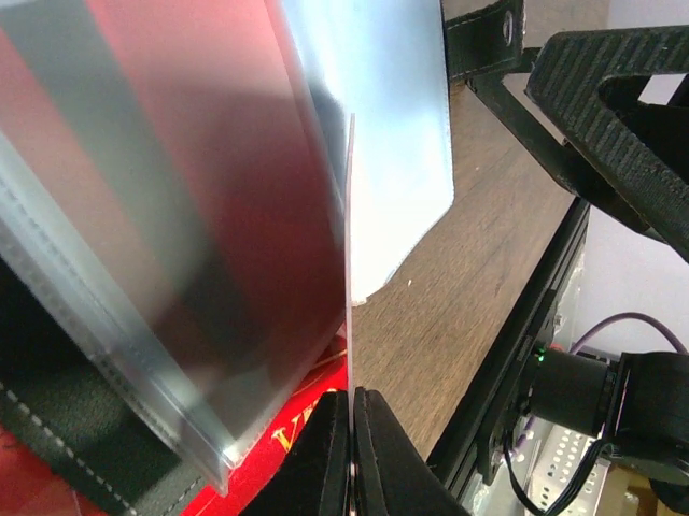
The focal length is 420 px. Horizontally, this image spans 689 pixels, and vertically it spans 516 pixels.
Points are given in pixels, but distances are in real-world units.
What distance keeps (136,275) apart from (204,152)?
2.4 cm

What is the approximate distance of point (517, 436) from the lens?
0.366 meters

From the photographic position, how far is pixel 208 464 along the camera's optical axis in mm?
88

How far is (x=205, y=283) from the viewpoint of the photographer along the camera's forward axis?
78 mm

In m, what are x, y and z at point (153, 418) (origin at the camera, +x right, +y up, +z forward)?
(-0.035, -0.028, 0.076)

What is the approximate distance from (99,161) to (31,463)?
5.0cm

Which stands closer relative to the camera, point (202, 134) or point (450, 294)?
point (202, 134)

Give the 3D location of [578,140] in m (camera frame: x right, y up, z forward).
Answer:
(0.057, 0.030, 0.104)

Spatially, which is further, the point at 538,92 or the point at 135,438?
the point at 538,92

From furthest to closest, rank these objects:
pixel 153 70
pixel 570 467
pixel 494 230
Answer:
1. pixel 570 467
2. pixel 494 230
3. pixel 153 70

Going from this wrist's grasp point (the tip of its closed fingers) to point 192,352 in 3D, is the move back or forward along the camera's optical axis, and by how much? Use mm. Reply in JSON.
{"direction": "back", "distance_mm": 17}

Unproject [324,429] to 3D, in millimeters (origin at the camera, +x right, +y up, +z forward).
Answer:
(-4, -29, 72)

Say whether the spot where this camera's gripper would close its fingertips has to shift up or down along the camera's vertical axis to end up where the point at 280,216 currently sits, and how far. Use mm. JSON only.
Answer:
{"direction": "up", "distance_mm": 44}

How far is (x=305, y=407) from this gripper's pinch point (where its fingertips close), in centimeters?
3.8

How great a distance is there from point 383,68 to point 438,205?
2.38 inches

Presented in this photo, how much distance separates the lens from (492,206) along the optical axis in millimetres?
243

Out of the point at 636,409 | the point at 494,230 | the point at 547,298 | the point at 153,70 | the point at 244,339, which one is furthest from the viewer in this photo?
the point at 547,298

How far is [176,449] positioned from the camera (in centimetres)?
8.3

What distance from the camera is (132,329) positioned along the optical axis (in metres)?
0.068

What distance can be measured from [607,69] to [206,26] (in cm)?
8.9

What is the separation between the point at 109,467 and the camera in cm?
7.6

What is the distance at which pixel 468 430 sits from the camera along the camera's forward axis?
0.291 metres

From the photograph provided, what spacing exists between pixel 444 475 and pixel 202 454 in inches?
8.91

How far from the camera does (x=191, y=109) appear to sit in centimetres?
7.0

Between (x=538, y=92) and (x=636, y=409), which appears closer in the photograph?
(x=538, y=92)

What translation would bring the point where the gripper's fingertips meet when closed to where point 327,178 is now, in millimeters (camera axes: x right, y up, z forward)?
(-6, 54, 4)
